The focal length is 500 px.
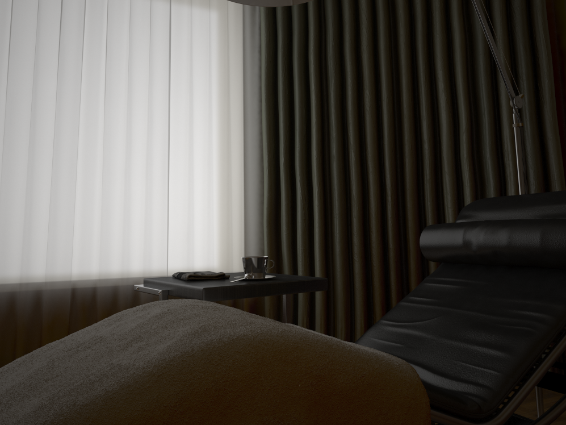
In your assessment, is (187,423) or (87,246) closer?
(187,423)

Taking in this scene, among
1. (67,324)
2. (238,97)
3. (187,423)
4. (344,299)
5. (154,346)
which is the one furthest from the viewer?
(238,97)

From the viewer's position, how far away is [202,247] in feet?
8.95

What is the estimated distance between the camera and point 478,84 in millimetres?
2483

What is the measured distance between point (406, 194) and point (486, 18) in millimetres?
981

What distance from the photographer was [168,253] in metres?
2.65

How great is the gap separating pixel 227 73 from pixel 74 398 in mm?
2296

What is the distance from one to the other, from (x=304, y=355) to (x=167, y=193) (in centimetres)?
188

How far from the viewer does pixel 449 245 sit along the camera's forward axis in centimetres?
163

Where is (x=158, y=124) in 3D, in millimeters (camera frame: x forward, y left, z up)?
(2628, 663, 465)

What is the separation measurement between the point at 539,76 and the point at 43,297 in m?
2.58

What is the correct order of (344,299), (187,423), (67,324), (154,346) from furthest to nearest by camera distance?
1. (344,299)
2. (67,324)
3. (154,346)
4. (187,423)

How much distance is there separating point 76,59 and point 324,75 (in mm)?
1304

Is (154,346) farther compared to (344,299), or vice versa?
(344,299)

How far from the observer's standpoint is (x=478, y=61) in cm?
248

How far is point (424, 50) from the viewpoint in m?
2.56

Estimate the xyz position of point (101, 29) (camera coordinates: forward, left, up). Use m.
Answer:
(2.52, 0.94, 0.94)

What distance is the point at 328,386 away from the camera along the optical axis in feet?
2.89

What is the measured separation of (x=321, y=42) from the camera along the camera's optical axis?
2.77m

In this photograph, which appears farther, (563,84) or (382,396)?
(563,84)

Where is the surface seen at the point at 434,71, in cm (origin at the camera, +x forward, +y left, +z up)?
(263, -81, 75)

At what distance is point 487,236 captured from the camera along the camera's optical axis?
1490 millimetres

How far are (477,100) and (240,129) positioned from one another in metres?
1.29
